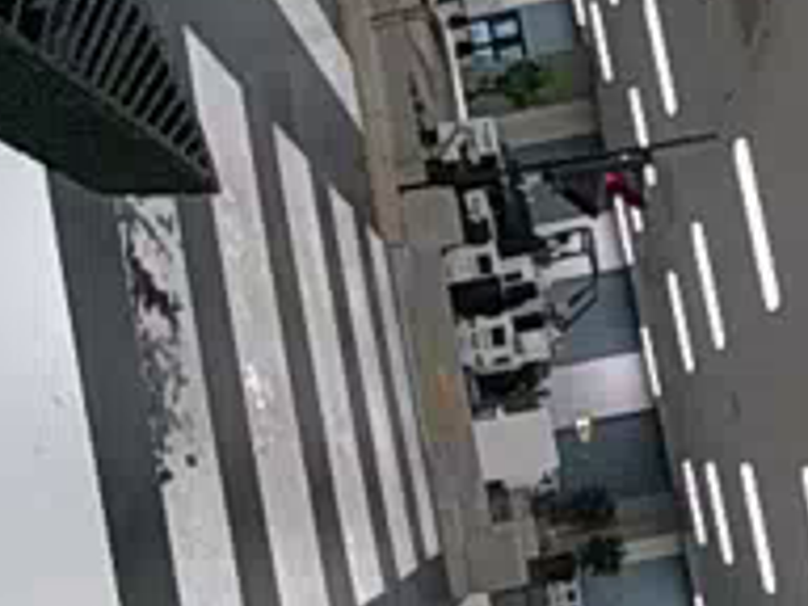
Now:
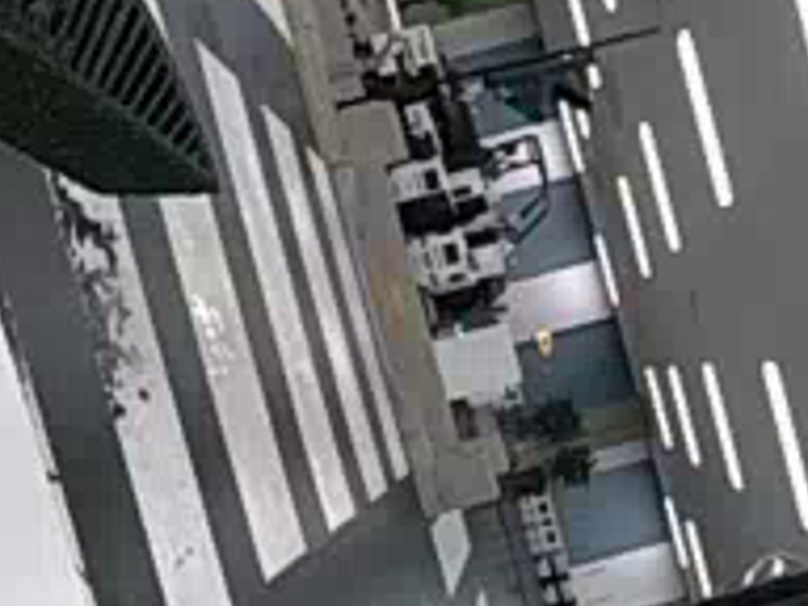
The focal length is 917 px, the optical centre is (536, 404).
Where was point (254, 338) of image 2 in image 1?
[300, 409]
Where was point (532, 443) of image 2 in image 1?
[564, 529]
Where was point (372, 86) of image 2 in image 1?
[435, 172]
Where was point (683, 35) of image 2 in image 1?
[740, 143]
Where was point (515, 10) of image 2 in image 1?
[577, 107]
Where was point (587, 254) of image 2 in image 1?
[632, 345]
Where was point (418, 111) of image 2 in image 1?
[477, 198]
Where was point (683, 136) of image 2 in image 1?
[735, 238]
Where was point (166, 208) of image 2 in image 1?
[229, 276]
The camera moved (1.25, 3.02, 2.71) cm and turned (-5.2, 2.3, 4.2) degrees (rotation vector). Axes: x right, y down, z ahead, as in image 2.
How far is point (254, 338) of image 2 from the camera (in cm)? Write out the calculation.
In image 1: (300, 409)
Lens distortion: small
Without the rotation = (300, 409) rotated by (5.2, -2.3, -4.2) degrees = (258, 344)
Shift in y = 344 - 338 = 6 px, too small to triangulate
Depth ≈ 368.2 cm
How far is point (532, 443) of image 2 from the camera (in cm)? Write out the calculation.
In image 1: (564, 529)
Lens distortion: small
Without the rotation = (564, 529) rotated by (5.2, -2.3, -4.2) degrees = (533, 444)
Shift in x = 533 - 532 = 1 px, too small to triangulate
Depth ≈ 1146.1 cm
